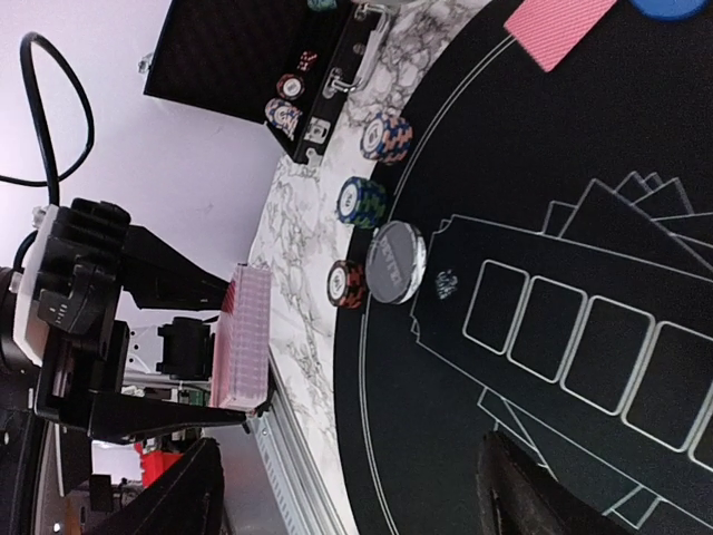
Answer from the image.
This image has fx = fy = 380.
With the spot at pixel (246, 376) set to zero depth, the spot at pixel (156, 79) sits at 34.7 centimetres.
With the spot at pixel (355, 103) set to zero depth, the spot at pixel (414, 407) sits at -14.5 centimetres.
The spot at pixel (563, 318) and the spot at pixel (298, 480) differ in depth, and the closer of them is the spot at pixel (563, 318).
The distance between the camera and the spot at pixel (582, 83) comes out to 16.0 centimetres.
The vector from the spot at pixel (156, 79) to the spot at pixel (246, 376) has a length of 54.3 centimetres.
